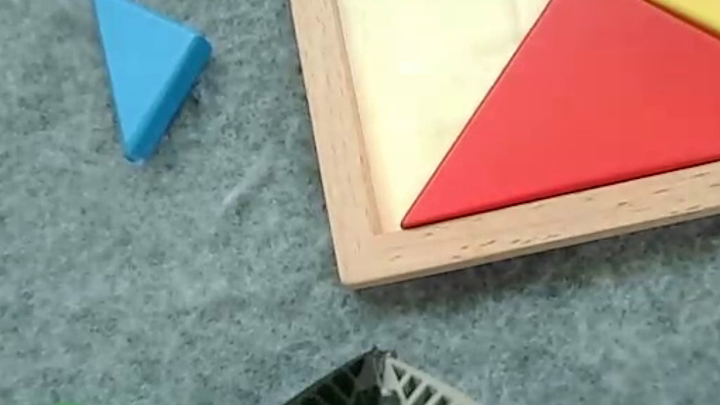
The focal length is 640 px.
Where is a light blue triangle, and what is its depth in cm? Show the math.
Location: (146, 64)
Endpoints: (108, 74), (210, 53)
Size in pixels = sqrt((210 - 108)**2 + (74 - 53)**2) = 104 px
Physical size ~ 2.4 cm
Distance from the camera = focal length * physical size / size in pixels = 640 * 2.4 / 104 = 14.8 cm
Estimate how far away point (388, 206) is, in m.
0.140
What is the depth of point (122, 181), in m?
0.156
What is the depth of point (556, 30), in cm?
13.5
